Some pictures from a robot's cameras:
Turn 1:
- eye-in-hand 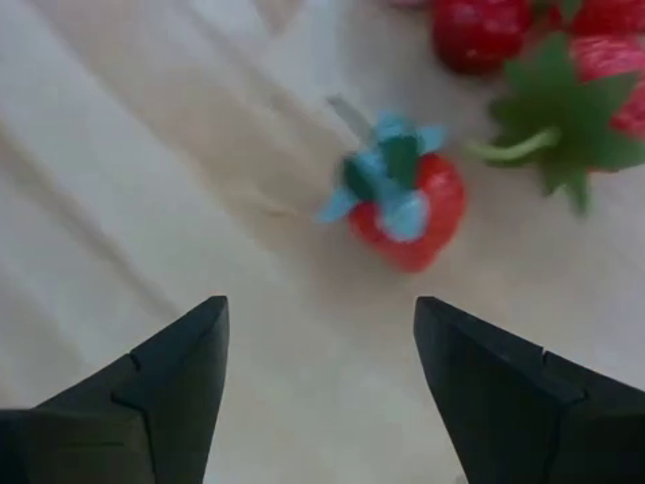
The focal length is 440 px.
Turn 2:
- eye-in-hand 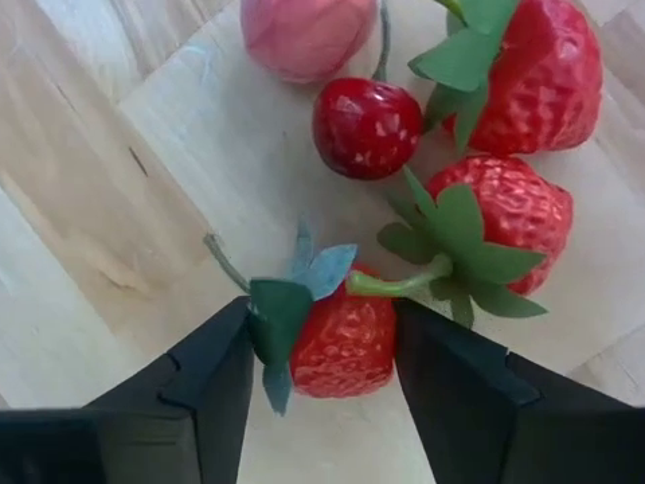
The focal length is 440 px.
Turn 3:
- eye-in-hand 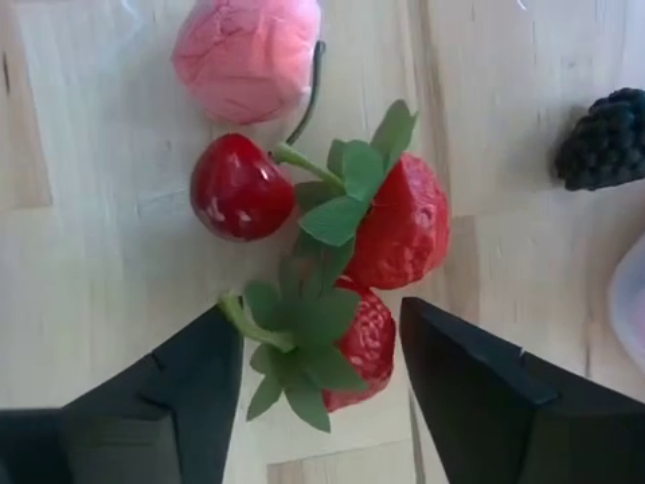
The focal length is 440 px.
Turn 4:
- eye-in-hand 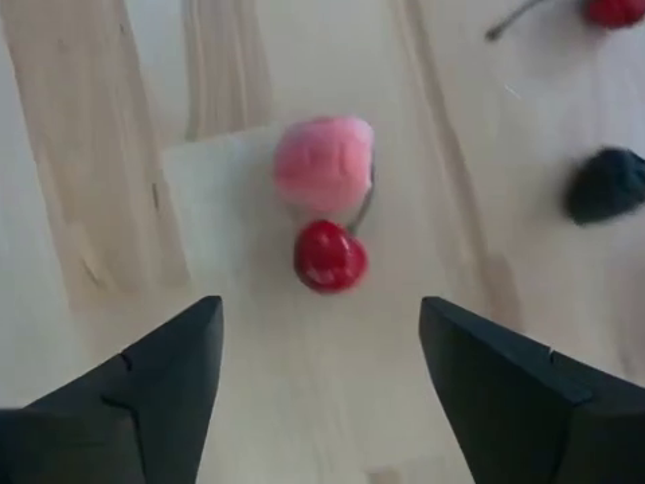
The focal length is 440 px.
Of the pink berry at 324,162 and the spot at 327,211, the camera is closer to the pink berry at 324,162.
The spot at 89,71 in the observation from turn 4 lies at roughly 14.7 cm from the camera.
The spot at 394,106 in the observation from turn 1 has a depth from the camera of 13.3 cm.
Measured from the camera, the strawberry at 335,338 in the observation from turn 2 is 9.2 cm away.
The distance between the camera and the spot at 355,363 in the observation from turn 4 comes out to 15.5 cm.
